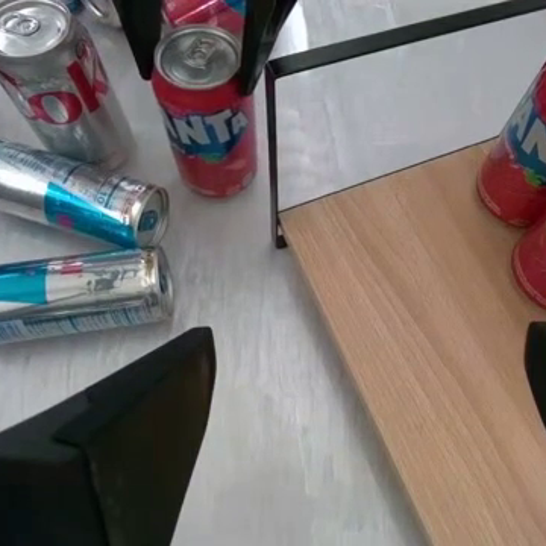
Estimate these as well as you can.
As seen by the hand camera, should the hand move up or down to line up on the silver can @ (44, 62)? up
what's the forward distance to the red Fanta can @ (207, 106) from the fingertips along the gripper's pointing direction
I need it in meters. roughly 0.223 meters
I'm trying to aim at the red Fanta can @ (207, 106) — tell me the sideways and up/down shift. I need it in meters. left by 0.080 meters, then up by 0.045 meters
